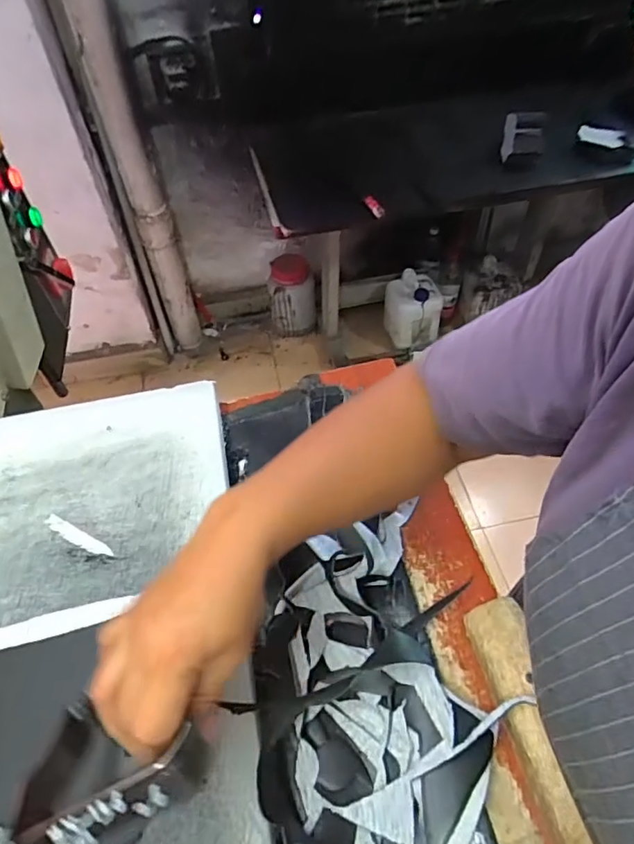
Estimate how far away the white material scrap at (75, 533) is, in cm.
49.1
